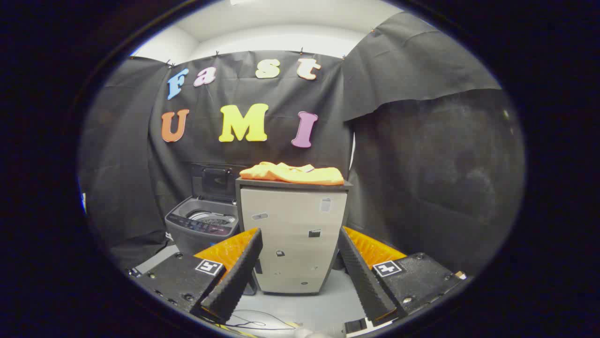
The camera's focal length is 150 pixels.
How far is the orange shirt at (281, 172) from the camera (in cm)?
51.8
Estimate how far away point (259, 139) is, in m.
1.01
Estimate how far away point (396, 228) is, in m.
0.59
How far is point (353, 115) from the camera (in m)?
0.88
